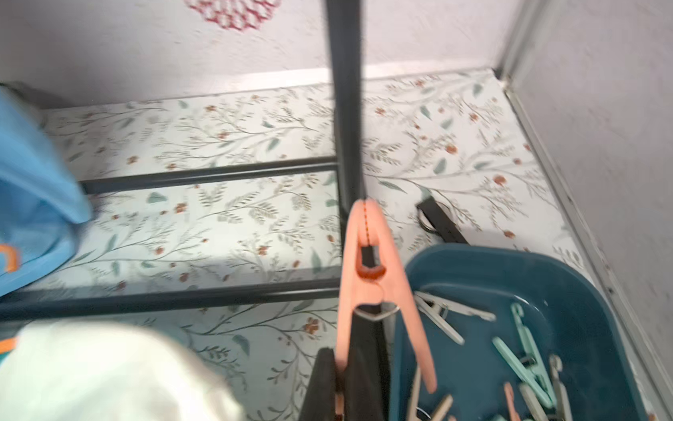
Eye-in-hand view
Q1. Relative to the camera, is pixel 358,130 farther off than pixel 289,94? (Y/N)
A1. N

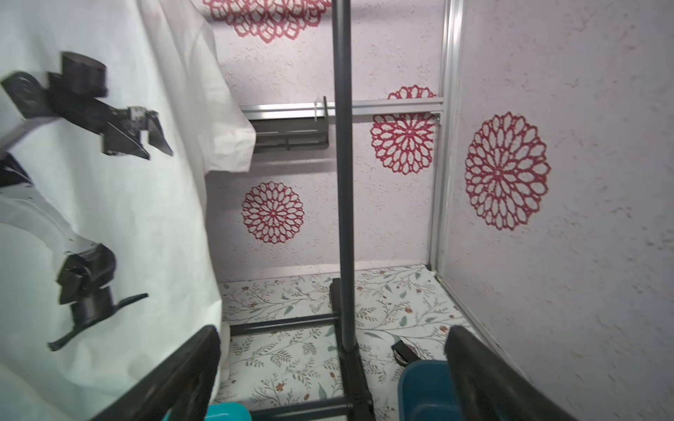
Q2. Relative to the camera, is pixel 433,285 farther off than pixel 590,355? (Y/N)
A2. Y

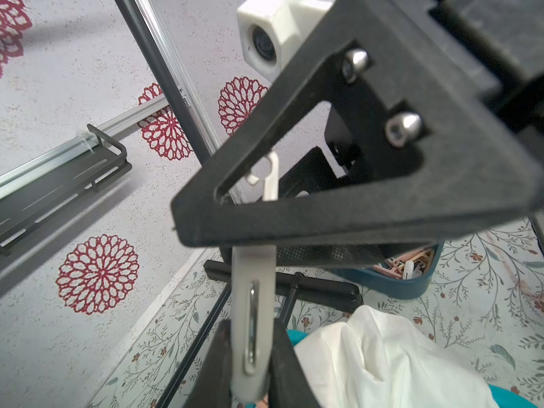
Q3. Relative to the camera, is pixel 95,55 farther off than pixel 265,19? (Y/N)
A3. Y

